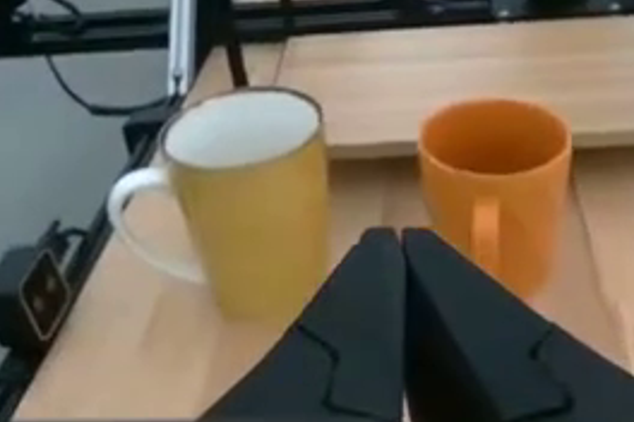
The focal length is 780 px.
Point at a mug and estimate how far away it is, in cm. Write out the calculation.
Position in the image: (241, 145)
Edges: (188, 278), (307, 98)
Apparent span = sqrt((307 - 188)**2 + (278 - 98)**2) = 216 px
Physical span ~ 13.5 cm
Depth = focal length * physical span / apparent span = 780 * 13.5 / 216 = 48.8 cm
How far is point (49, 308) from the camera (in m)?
0.47
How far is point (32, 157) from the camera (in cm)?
227.8
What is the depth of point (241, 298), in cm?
47.0
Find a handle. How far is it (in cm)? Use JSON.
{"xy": [152, 178], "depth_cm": 44.0}
